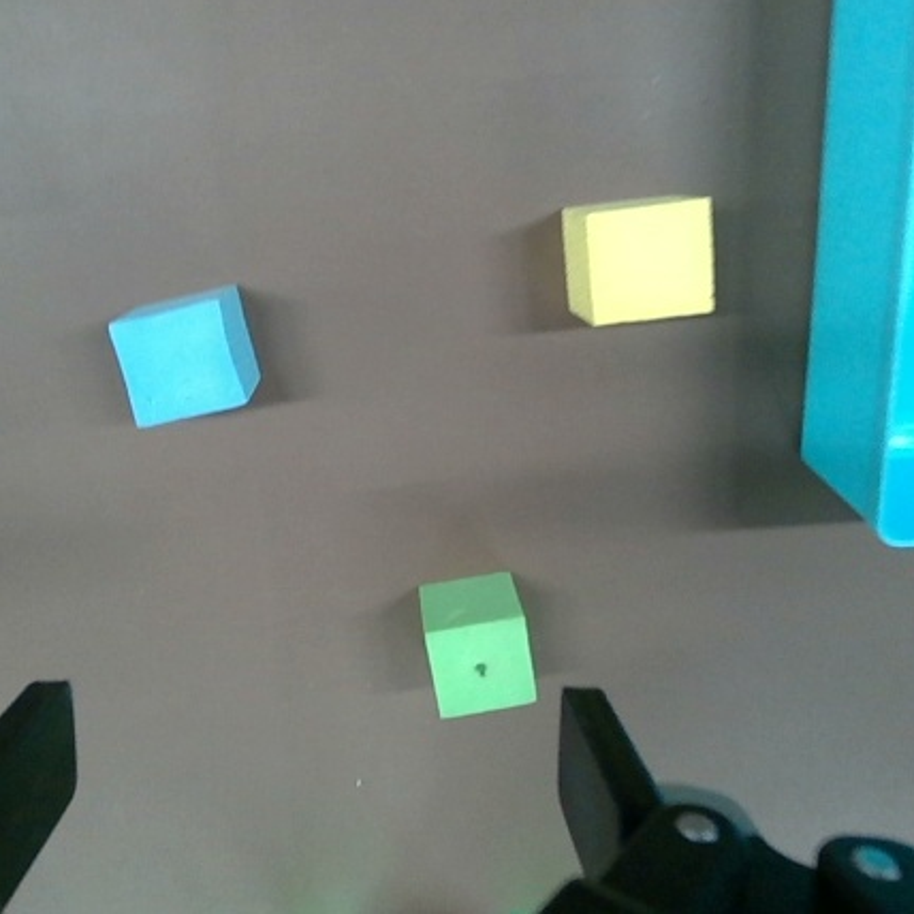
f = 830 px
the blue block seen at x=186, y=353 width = 2.9 inches.
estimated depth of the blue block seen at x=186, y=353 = 17.4 inches.
